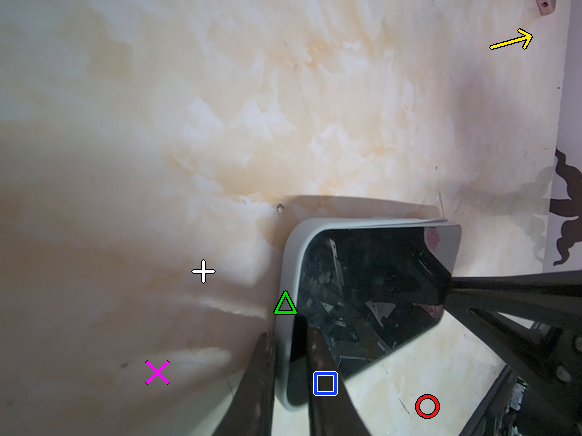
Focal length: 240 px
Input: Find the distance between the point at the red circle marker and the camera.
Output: about 20.9 cm
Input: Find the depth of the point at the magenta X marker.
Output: about 7.6 cm
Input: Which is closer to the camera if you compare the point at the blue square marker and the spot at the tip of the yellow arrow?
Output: the point at the blue square marker
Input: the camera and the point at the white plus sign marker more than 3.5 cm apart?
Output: yes
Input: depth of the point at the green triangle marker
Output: about 9.4 cm
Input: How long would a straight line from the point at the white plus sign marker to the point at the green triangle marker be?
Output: about 3.3 cm
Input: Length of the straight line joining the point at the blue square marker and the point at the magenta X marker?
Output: about 5.1 cm
